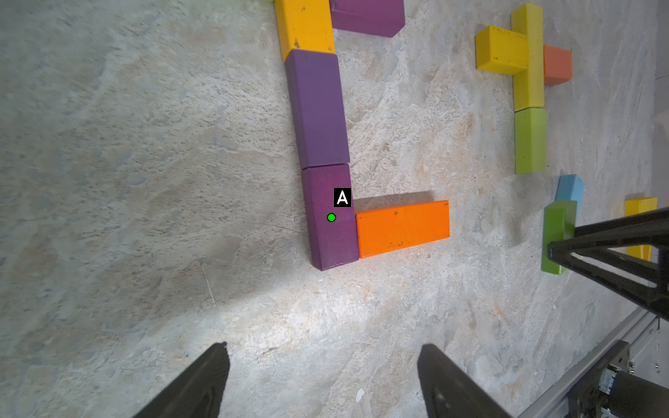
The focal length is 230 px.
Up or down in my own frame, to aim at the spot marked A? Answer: up
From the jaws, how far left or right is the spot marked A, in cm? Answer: 0.3 right
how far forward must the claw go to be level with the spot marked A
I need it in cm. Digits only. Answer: 6.3
